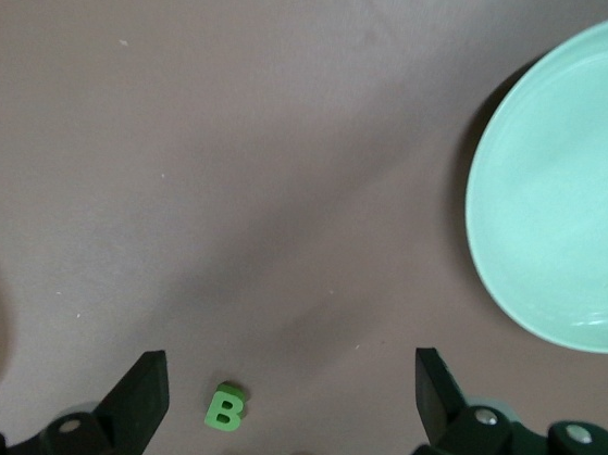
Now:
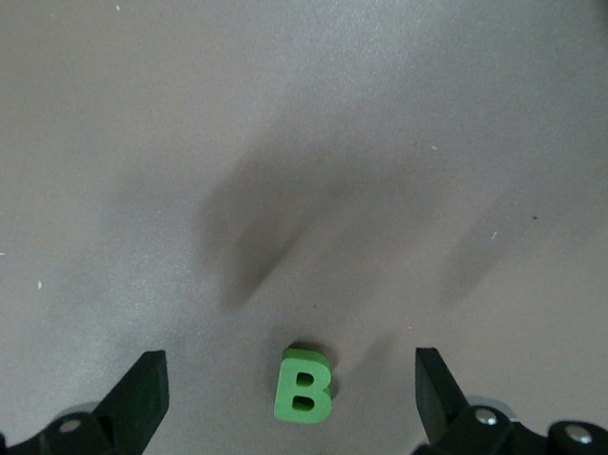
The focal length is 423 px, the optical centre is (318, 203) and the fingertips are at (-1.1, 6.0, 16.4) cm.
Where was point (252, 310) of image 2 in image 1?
[204, 357]
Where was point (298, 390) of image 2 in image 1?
[222, 410]
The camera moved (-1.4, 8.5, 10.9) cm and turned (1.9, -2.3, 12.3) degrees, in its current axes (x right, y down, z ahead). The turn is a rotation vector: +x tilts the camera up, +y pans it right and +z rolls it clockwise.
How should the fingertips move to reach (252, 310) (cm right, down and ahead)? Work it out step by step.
Same point in image 1: (204, 357)
Lens distortion: small
With the camera's turn undone = (204, 357) rotated by (-1.9, 2.3, -12.3) degrees = (257, 391)
Parallax in y = 391 - 310 = 81 px
Pixels from centre = 391 - 203 = 188 px
Depth = (focal length · move down - pixels from centre · move ahead) / parallax = (423 · 8.5 - 188 · 10.9) / 81 = (3595.5 - 2049.2) / 81 = 1546.3 / 81 = 19.1 cm
Right of the camera = (x - centre x) · depth / focal length = (252 - 318) · 19.1 / 423 = -3.0 cm
Down from the camera = (y - centre y) · depth / focal length = (310 - 203) · 19.1 / 423 = 4.8 cm
From the fingertips = (right, down, depth) - fingertips = (-3.0, 4.8, 19.1) - (-1.1, 6.0, 16.4) = (-1.9, -1.2, 2.7) cm
Is that point where the fingertips would close? no
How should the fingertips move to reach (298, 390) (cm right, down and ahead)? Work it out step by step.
Same point in image 1: (222, 410)
Lens distortion: too large to triangulate
Depth ≈ 18.5 cm
Right of the camera = (x - centre x) · depth / focal length = (298 - 318) · 18.5 / 423 = -0.9 cm
Down from the camera = (y - centre y) · depth / focal length = (390 - 203) · 18.5 / 423 = 8.2 cm
From the fingertips = (right, down, depth) - fingertips = (-0.9, 8.2, 18.5) - (-1.1, 6.0, 16.4) = (0.2, 2.2, 2.1) cm
Is that point where the fingertips would close? no
